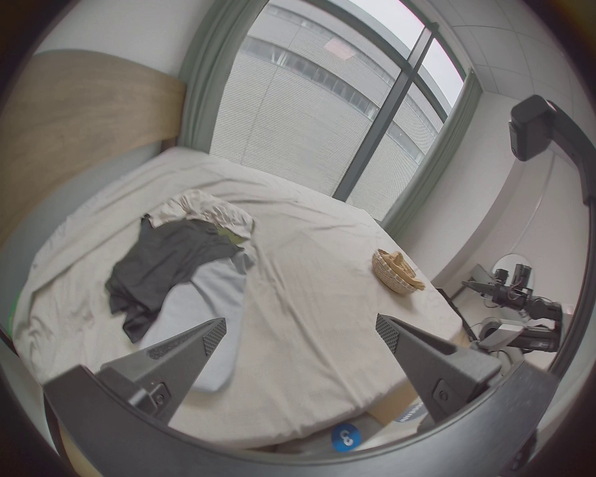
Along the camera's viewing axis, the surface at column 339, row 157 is one hundred forty-seven centimetres out.
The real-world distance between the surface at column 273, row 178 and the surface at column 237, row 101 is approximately seventy centimetres.
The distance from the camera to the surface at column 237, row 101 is ninety-seven centimetres.
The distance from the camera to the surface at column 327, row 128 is one hundred twenty-six centimetres.
